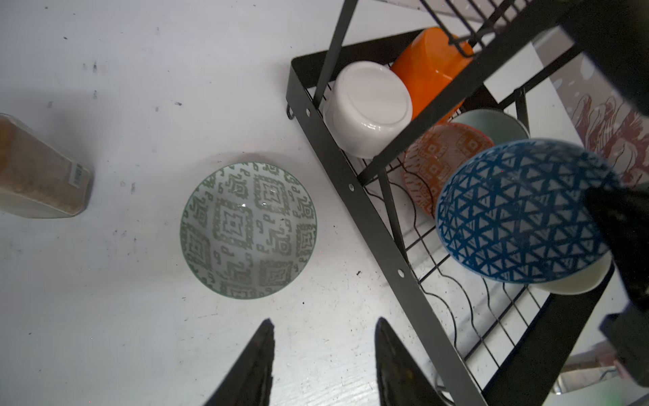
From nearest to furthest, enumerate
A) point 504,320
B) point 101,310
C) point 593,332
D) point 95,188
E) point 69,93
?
point 101,310 → point 95,188 → point 69,93 → point 504,320 → point 593,332

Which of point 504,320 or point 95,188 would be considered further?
point 504,320

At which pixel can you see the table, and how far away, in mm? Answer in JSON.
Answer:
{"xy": [105, 316], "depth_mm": 204}

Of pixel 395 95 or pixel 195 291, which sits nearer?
pixel 195 291

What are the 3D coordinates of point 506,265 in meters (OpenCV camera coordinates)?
(0.159, 0.055, 0.198)

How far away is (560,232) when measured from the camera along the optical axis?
0.572 feet

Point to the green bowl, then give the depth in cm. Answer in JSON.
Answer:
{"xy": [247, 230], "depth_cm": 25.0}

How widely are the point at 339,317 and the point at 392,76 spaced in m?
0.280

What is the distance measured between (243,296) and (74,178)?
0.186 meters

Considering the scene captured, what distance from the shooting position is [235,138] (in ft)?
0.947

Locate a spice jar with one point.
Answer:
(38,176)

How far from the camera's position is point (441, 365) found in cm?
24.2

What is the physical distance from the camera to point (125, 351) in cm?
20.0

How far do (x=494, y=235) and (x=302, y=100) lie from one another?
9.23 inches

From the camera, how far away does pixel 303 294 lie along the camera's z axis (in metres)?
0.254

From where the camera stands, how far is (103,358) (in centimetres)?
19.5

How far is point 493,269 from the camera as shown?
20.4 centimetres

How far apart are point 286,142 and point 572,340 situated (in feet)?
1.296

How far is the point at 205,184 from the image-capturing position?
209mm

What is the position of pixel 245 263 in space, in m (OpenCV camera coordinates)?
(-0.080, 0.063, 0.235)

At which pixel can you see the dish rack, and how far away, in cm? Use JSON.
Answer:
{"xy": [368, 217], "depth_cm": 25.7}
